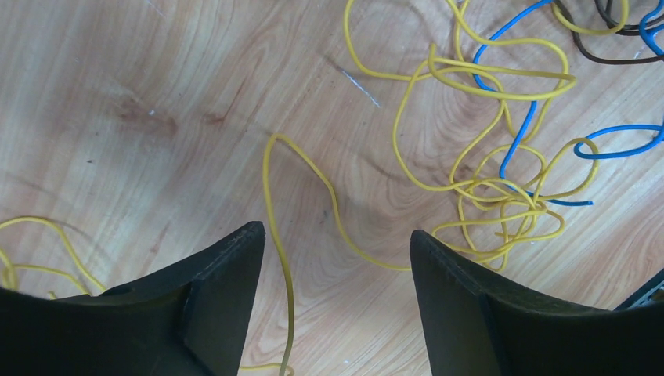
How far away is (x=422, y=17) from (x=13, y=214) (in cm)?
20.8

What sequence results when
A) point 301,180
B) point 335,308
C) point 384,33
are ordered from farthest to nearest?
point 335,308 > point 301,180 > point 384,33

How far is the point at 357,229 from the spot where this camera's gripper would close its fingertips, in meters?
0.029

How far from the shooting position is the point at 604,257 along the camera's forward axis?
0.639 ft

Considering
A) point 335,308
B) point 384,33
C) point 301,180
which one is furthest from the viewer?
point 335,308

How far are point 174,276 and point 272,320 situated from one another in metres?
0.121

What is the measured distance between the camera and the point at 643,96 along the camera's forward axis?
0.160m

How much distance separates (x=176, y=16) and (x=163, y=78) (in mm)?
25

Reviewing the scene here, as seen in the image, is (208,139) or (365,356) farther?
(365,356)

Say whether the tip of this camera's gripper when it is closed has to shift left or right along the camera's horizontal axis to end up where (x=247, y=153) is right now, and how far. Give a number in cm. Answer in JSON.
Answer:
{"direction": "left", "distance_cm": 4.1}

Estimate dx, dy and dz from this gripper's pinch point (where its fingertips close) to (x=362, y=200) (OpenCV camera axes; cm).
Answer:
(1.3, -1.4, 2.0)

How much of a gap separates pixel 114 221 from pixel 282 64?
11.2 cm

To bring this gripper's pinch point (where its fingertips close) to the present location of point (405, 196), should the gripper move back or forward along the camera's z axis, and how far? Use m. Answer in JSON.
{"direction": "forward", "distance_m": 0.021}

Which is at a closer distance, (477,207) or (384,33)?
(384,33)

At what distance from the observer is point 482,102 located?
6.12 inches

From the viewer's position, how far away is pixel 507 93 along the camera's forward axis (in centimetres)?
14.9

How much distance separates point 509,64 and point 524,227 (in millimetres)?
85

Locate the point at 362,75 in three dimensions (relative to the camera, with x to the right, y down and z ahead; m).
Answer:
(0.010, -0.050, 0.147)

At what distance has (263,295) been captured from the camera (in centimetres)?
18.7

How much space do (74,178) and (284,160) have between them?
97 mm

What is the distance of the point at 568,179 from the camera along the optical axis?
174 millimetres

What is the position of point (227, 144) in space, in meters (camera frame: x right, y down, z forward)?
(-0.050, -0.021, 0.154)

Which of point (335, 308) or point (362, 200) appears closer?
point (362, 200)

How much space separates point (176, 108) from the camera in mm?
146

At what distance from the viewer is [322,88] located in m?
0.148

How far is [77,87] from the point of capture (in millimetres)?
140

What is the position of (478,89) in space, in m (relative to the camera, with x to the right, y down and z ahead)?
(0.062, -0.045, 0.149)
